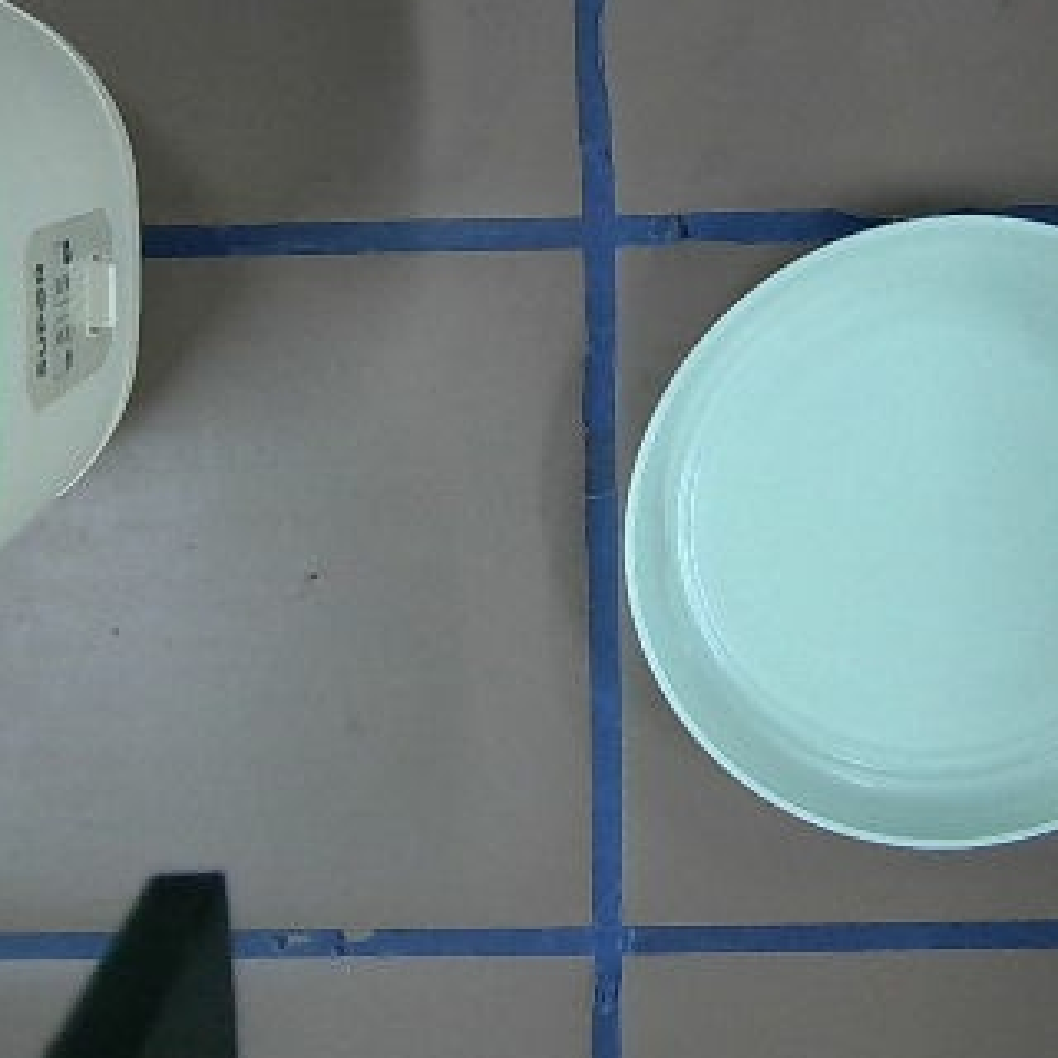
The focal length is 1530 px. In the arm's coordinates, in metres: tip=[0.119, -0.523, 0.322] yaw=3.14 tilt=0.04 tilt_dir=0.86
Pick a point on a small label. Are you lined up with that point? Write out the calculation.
Small label: at (77, 312)
Going straight down, the gripper lands at: (641, 402)
Offset right in the picture ~ -0.142 m
Offset up in the picture ~ 0.041 m
Picture right, in the arm's axes = (cos(yaw), sin(yaw)) = (cos(3.14), sin(3.14)) = (-1.000, 0.002)
Picture up, in the arm's axes = (-sin(yaw), cos(yaw)) = (-0.002, -1.000)
Move = offset right * picture right + offset up * picture up = -0.142 * (-1.000, 0.002) + 0.041 * (-0.002, -1.000) = (0.142, -0.041) m
Target = tip + move = (0.119, -0.523) + (0.142, -0.041) = (0.261, -0.564) m
Distance to move = sqrt(0.142**2 + (-0.041)**2) = 0.148 m
Lined up (within 0.02 m)? 0.148 >= 0.02, so no
